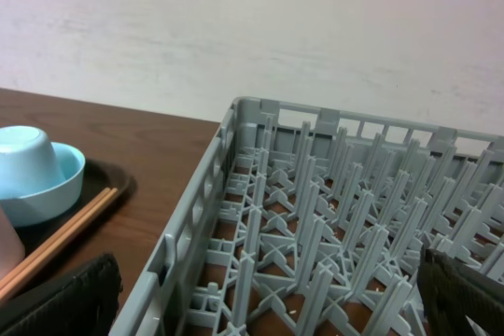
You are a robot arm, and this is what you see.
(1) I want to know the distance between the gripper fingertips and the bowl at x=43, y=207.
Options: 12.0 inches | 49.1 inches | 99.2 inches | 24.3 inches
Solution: 12.0 inches
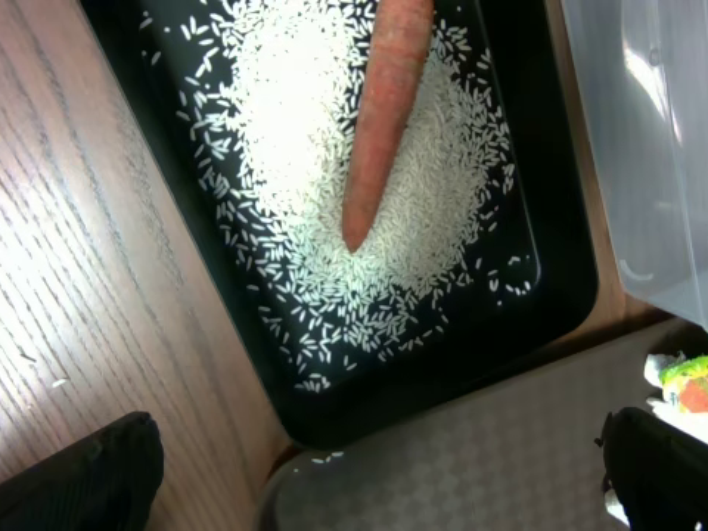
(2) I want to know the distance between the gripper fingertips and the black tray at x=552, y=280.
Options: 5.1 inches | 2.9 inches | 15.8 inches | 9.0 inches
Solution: 9.0 inches
